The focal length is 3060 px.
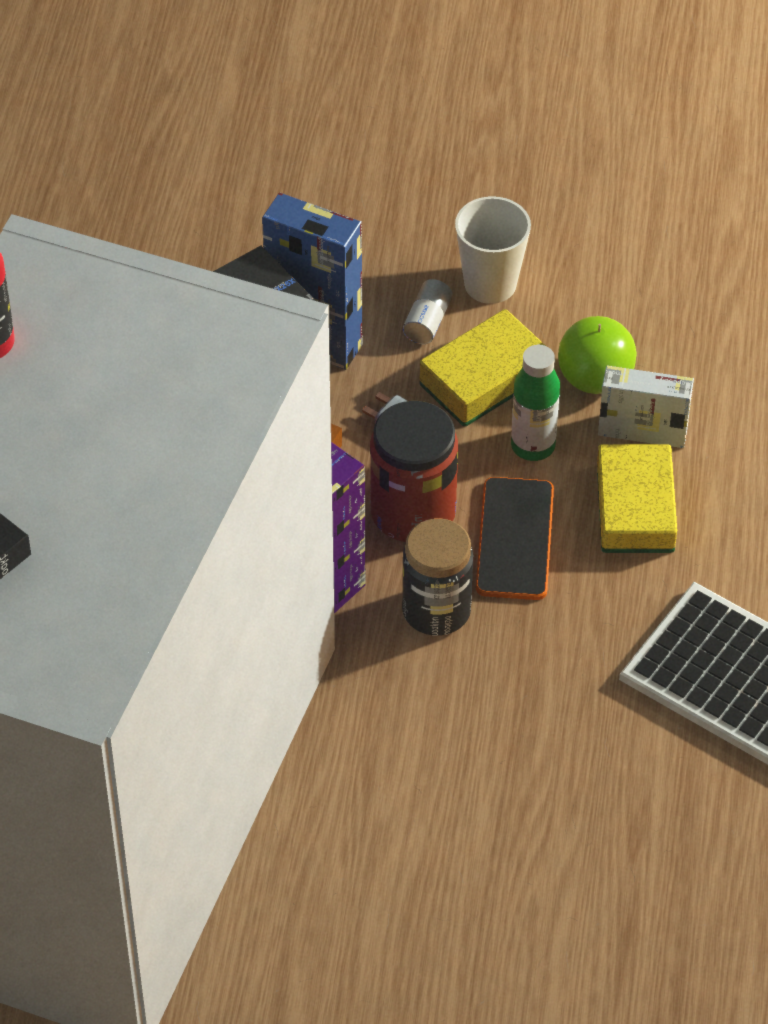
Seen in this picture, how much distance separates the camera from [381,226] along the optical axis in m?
3.205

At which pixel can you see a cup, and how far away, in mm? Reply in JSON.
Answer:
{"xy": [492, 247], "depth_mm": 3151}

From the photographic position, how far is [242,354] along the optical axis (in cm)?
247.2

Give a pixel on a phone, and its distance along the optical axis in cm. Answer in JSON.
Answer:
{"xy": [515, 538], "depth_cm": 294.7}

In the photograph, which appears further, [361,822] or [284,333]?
[361,822]

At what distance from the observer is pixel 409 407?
113.93 inches

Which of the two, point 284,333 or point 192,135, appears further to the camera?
point 192,135

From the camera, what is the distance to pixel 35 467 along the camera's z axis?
2401 millimetres

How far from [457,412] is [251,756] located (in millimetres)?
506

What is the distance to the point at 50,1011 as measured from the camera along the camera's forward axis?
2628mm

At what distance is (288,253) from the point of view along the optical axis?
9.797ft

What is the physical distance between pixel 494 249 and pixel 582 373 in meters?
0.203

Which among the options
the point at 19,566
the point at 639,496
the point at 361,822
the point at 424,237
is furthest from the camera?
the point at 424,237

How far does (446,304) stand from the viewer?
3.112m

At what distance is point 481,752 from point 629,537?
27.1 cm

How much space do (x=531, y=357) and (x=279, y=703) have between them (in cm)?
44.0

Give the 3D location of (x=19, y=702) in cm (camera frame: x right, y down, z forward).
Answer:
(-27.0, 14.1, 226.6)

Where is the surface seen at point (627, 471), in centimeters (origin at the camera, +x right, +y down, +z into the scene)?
(23.6, -3.9, 296.5)

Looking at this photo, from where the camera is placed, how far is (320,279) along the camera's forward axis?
9.822ft
